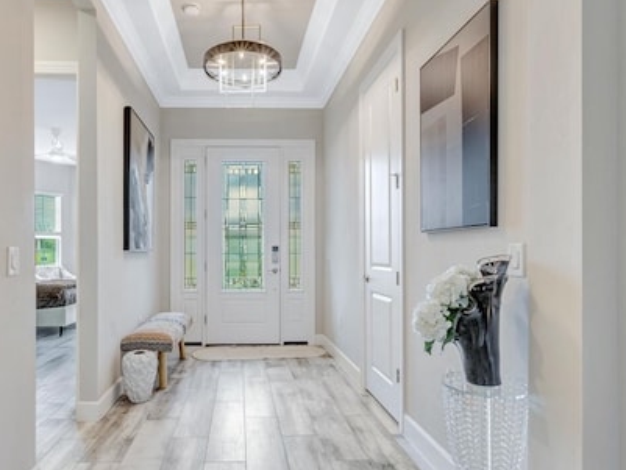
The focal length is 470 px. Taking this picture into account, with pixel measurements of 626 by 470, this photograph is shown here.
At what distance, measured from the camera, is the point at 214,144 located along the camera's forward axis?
5464 mm

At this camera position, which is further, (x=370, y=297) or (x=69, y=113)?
(x=69, y=113)

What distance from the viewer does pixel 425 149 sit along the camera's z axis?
2.58m

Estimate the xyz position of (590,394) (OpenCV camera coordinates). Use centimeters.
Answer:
(76, 45, 139)

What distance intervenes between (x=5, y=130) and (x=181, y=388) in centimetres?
254

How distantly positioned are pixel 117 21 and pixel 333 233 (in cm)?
282

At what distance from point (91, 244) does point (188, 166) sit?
2.55 metres

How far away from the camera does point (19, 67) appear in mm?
1931

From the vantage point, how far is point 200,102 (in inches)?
213

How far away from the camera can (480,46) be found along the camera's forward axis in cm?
207

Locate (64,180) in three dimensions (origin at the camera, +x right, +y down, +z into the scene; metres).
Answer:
(-4.97, -1.10, 8.80)

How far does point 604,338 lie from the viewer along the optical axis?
1408 mm

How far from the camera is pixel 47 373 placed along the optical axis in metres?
4.02

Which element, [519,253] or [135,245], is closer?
[519,253]

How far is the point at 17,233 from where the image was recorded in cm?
187

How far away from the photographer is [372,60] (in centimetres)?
370

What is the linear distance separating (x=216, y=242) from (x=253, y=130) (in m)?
1.40

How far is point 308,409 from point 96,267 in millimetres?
1791

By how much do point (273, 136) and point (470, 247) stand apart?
3.85m

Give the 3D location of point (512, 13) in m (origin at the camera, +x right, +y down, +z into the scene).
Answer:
(0.72, -0.81, 1.90)

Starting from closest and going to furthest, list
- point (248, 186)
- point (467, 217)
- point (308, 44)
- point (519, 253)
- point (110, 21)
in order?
point (519, 253)
point (467, 217)
point (110, 21)
point (308, 44)
point (248, 186)

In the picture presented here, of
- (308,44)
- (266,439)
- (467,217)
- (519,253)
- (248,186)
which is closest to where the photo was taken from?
(519,253)

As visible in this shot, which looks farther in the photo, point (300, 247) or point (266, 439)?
point (300, 247)
